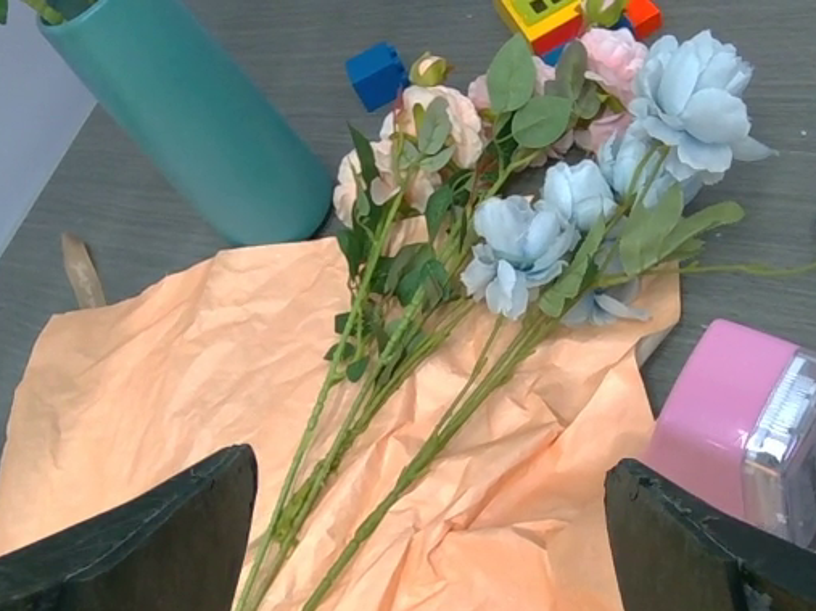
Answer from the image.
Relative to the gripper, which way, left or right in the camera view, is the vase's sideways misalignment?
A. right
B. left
B
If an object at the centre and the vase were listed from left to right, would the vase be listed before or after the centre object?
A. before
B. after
A
